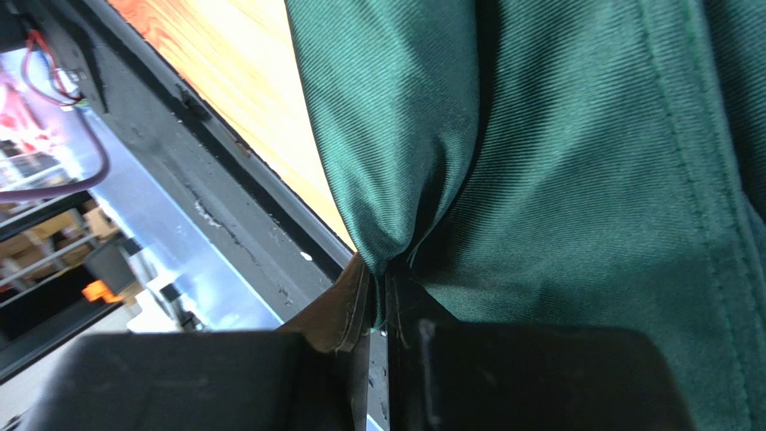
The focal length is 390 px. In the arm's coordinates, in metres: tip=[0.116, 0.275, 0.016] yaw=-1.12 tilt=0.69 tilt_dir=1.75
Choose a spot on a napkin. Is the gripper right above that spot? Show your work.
Napkin: pixel (584, 179)
Where the gripper would land: (387, 248)
Gap right in the picture ≈ 0.057 m
Gap up in the picture ≈ 0.059 m
Picture right, in the arm's axes = (cos(yaw), sin(yaw)) = (cos(-1.12), sin(-1.12)) = (0.436, -0.900)
Picture up, in the arm's axes = (-sin(yaw), cos(yaw)) = (0.900, 0.436)
Move = gap right · picture right + gap up · picture up = 0.057 · (0.436, -0.900) + 0.059 · (0.900, 0.436) = (0.078, -0.026) m
Target = tip + move = (0.116, 0.275) + (0.078, -0.026) = (0.194, 0.249) m
Distance to move = √(0.078² + (-0.026)²) = 0.082 m
Lined up (within 0.02 m)? 0.082 ≥ 0.02, so no
